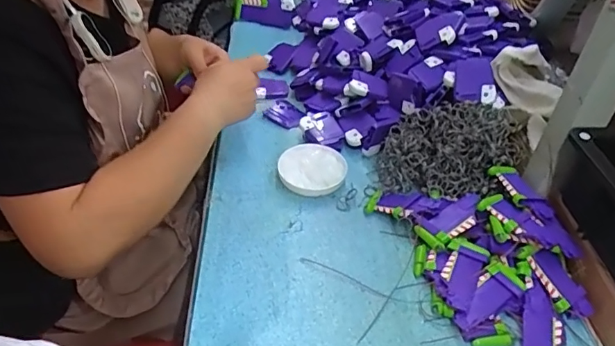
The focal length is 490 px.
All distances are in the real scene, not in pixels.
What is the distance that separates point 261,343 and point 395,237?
20.8cm

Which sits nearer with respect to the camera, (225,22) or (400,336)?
(400,336)

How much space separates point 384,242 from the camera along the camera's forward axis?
0.59 meters

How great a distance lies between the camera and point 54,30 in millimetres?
533

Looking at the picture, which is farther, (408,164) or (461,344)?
(408,164)

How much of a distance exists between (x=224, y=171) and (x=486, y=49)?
43.4 cm

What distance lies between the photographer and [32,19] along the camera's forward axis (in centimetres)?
52.2

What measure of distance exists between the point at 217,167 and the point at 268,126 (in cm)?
12.6

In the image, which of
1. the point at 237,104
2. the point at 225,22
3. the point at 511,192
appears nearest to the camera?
the point at 511,192

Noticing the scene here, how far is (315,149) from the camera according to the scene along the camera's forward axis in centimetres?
67.8

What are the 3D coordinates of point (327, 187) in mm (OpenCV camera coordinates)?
(26, 19, 628)

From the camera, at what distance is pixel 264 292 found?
0.52 metres

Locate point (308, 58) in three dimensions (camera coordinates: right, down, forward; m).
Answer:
(0.002, -0.203, 0.864)

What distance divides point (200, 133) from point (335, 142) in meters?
0.21

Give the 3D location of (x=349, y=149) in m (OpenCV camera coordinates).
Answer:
(0.061, -0.035, 0.709)

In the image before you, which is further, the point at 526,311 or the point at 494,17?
the point at 494,17

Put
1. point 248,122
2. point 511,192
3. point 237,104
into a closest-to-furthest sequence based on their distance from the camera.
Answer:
1. point 511,192
2. point 237,104
3. point 248,122

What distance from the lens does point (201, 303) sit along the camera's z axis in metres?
0.51

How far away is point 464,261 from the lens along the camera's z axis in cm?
53.9

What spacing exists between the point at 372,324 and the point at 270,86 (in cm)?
46.1

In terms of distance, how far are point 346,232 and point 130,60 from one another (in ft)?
1.18

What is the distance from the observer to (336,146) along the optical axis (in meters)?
0.70

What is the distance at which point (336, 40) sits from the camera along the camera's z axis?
795mm
